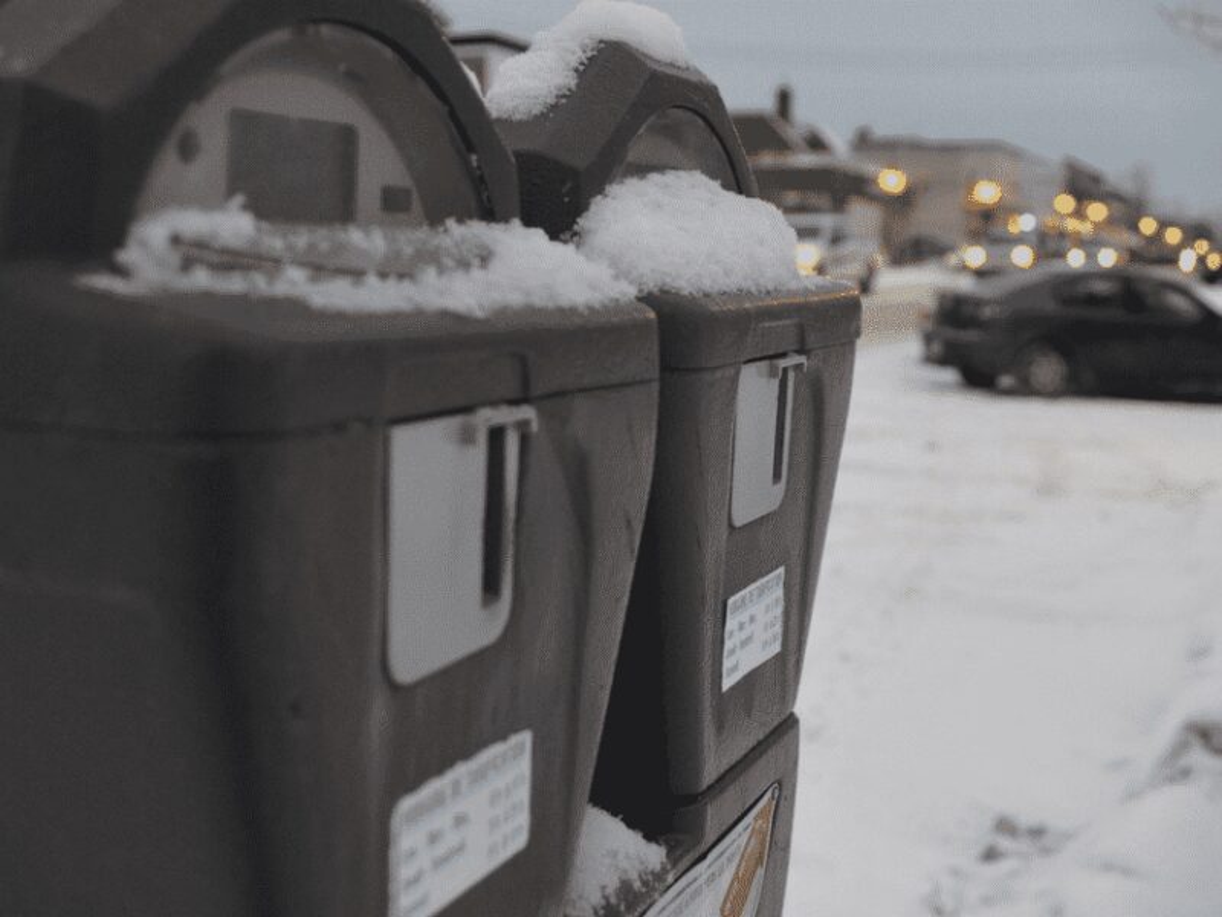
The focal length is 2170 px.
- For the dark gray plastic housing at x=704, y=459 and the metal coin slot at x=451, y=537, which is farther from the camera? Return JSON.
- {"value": "dark gray plastic housing"}
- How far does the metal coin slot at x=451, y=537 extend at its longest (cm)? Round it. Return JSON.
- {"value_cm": 9}
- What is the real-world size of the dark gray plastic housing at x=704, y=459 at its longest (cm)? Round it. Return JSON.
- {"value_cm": 30}
